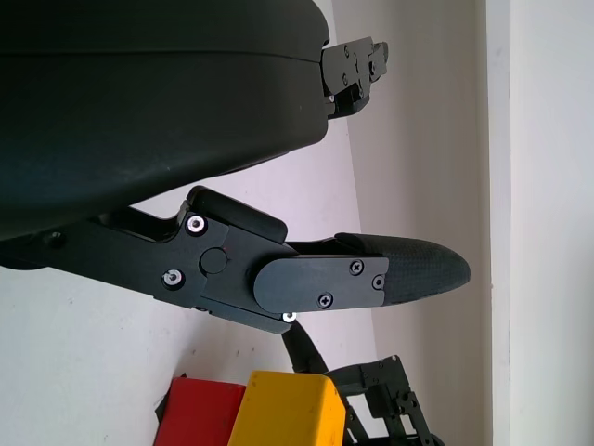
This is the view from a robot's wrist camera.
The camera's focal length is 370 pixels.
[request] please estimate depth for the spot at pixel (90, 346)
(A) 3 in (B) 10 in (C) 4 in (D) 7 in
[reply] (D) 7 in
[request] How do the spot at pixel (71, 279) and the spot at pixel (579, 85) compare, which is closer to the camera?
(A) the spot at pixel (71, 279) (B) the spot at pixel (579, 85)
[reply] (A) the spot at pixel (71, 279)
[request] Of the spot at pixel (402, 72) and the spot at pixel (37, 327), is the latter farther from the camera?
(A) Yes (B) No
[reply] (B) No
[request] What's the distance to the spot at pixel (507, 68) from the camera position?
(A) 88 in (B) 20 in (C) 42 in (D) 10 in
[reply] (B) 20 in
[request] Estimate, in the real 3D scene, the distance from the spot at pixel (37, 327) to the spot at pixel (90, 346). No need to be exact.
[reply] 1 in
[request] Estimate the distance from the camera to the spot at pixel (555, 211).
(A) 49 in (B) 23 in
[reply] (B) 23 in
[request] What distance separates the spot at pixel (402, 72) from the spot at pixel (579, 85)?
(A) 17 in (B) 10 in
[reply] (B) 10 in
